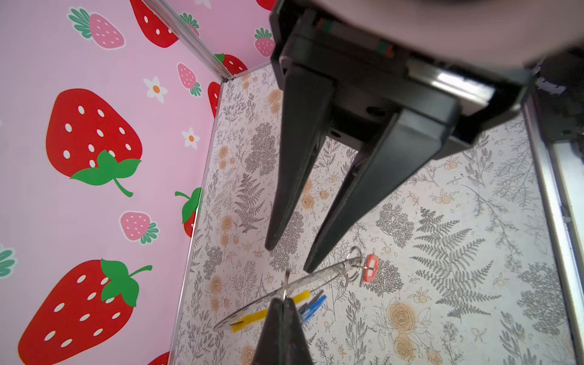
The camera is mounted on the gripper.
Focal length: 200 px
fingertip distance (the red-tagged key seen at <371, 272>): 32.0 cm.
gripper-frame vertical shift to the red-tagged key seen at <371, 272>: Down 19.3 cm.
